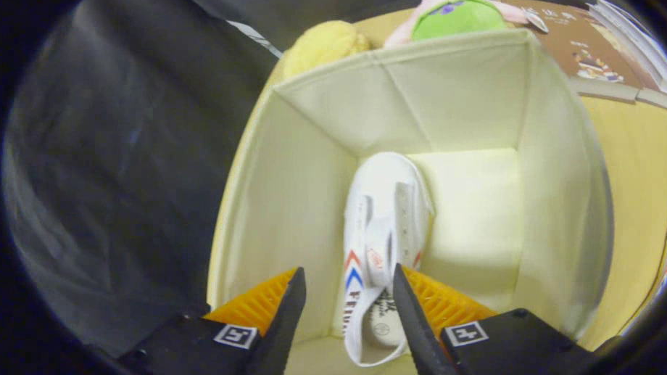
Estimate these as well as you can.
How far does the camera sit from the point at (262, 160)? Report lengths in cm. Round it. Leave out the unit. 16
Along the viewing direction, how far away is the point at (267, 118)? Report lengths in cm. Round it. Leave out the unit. 17
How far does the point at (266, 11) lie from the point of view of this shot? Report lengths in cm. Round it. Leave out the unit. 52
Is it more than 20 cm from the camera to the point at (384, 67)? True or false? False.
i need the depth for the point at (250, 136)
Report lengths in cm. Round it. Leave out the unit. 16
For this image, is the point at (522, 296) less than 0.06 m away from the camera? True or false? False.
